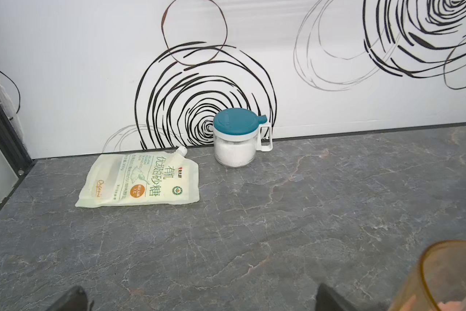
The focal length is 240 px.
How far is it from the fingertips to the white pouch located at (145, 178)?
36.2 cm
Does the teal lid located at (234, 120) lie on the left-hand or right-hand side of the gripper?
Right
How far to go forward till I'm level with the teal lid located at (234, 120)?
36.2 cm
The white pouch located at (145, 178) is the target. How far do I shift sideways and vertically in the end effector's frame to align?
Left by 9.9 cm, down by 14.2 cm
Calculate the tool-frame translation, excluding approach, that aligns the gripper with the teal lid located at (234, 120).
Right by 6.4 cm, down by 5.6 cm
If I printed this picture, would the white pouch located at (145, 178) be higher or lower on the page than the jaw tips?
Higher
